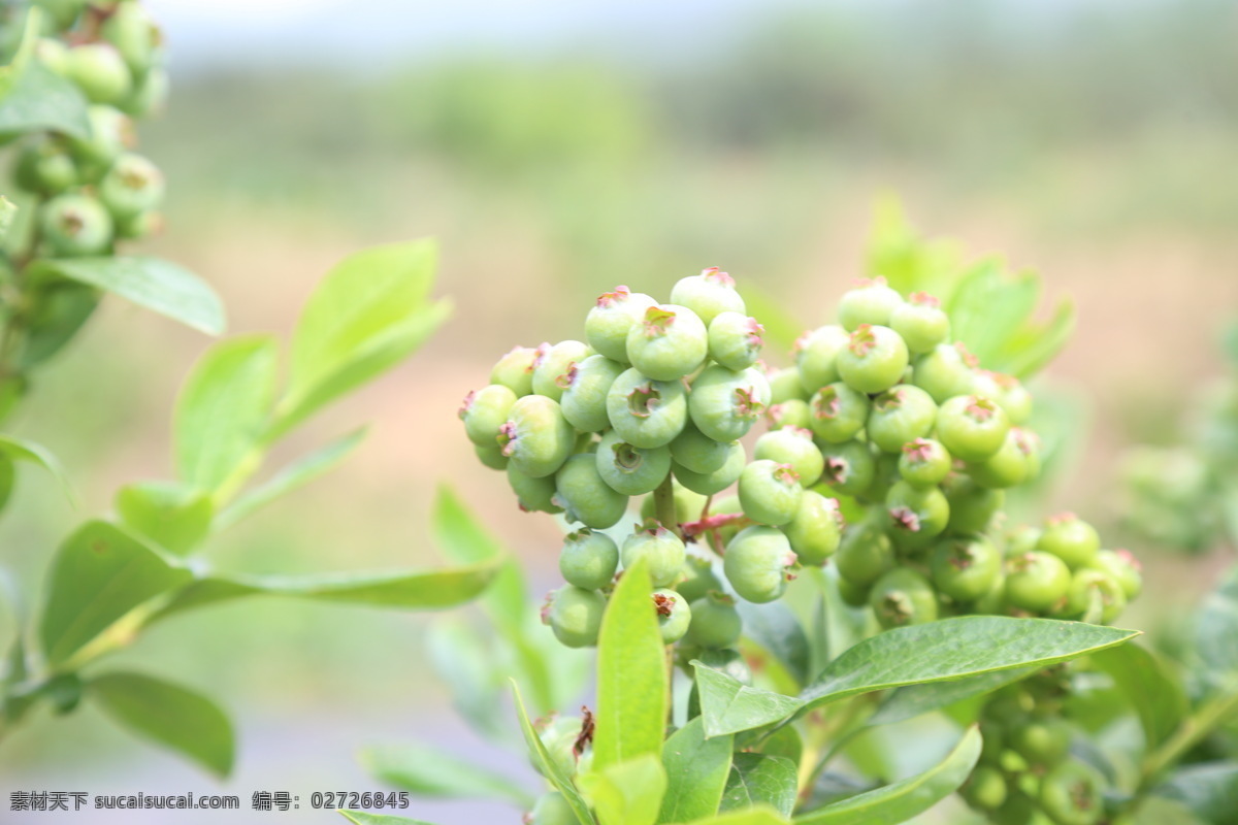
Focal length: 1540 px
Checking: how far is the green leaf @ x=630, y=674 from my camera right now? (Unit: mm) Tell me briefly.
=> The green leaf @ x=630, y=674 is at a depth of 209 mm.
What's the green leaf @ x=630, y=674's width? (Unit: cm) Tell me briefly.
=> To fit around the green leaf @ x=630, y=674, the fingers should spread 0.9 cm.
